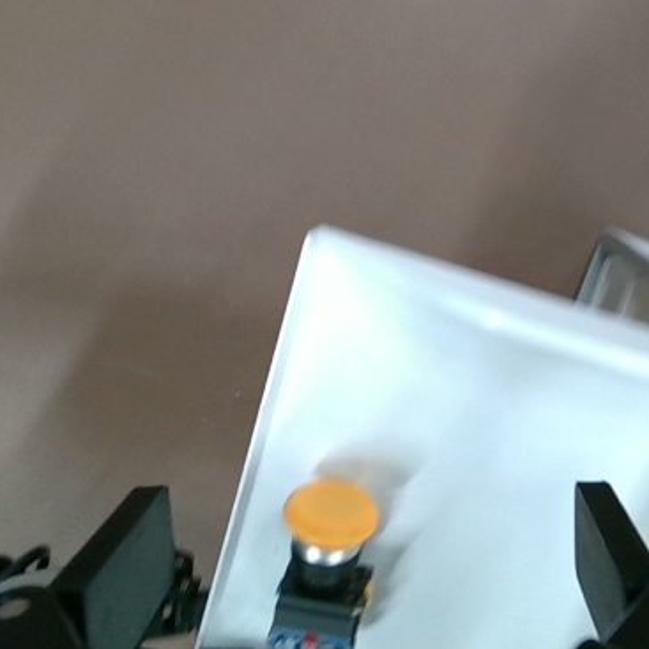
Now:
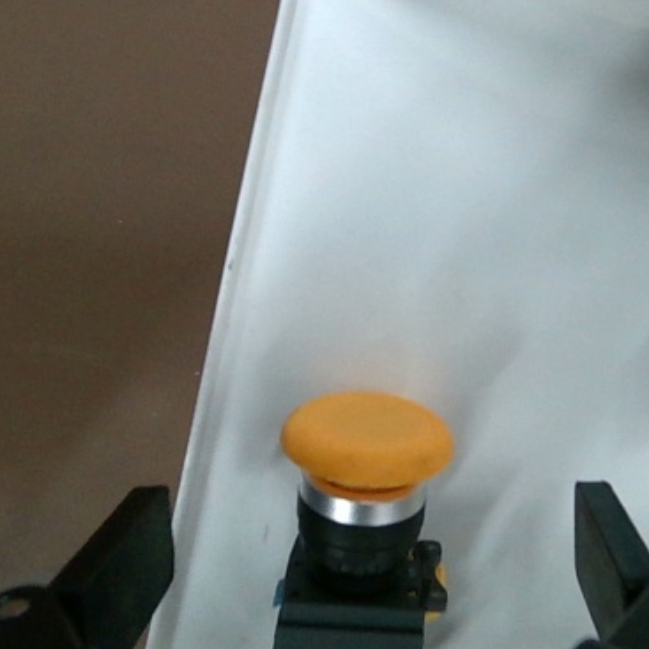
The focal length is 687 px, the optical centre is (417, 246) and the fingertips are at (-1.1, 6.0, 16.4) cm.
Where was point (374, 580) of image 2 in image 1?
[329, 588]
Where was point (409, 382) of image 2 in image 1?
[359, 478]
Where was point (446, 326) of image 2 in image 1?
[382, 450]
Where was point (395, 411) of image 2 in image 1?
[347, 499]
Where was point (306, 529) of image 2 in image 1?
[294, 558]
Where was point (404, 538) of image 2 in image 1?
[345, 569]
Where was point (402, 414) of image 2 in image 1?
[351, 502]
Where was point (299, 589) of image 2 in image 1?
[289, 588]
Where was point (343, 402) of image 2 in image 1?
[319, 490]
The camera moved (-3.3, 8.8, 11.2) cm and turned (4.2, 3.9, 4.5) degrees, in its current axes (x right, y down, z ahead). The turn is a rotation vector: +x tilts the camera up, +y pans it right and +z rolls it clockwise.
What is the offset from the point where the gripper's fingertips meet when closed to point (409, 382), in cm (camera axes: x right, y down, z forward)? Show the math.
Match in image 1: (359, 478)
Lens distortion: small
Corrected for the turn = (359, 478) rotated by (-4.2, -3.9, -4.5) degrees = (330, 543)
Disparity in y = 543 - 382 = 161 px
Pixels from centre = 543 - 246 = 297 px
Depth = (focal length · move down - pixels from centre · move ahead) / disparity = (687 · 8.8 - 297 · 11.2) / 161 = (6045.6 - 3326.4) / 161 = 2719.2 / 161 = 16.9 cm
Right of the camera = (x - centre x) · depth / focal length = (409 - 417) · 16.9 / 687 = -0.2 cm
Down from the camera = (y - centre y) · depth / focal length = (382 - 246) · 16.9 / 687 = 3.3 cm
Offset = (right, down, depth) - fingertips = (-0.2, 3.3, 16.9) - (-1.1, 6.0, 16.4) = (0.9, -2.7, 0.5) cm
Would the fingertips close on that exact spot? no
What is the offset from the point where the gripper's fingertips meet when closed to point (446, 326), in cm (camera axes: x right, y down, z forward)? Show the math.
Match in image 1: (382, 450)
Lens distortion: small
Corrected for the turn = (382, 450) rotated by (-4.2, -3.9, -4.5) degrees = (352, 511)
Disparity in y = 511 - 326 = 185 px
Pixels from centre = 511 - 246 = 265 px
Depth = (focal length · move down - pixels from centre · move ahead) / disparity = (687 · 8.8 - 265 · 11.2) / 185 = (6045.6 - 2968) / 185 = 3077.6 / 185 = 16.6 cm
Right of the camera = (x - centre x) · depth / focal length = (446 - 417) · 16.6 / 687 = 0.7 cm
Down from the camera = (y - centre y) · depth / focal length = (326 - 246) · 16.6 / 687 = 1.9 cm
Offset = (right, down, depth) - fingertips = (0.7, 1.9, 16.6) - (-1.1, 6.0, 16.4) = (1.8, -4.1, 0.2) cm
Would the fingertips close on that exact spot? no
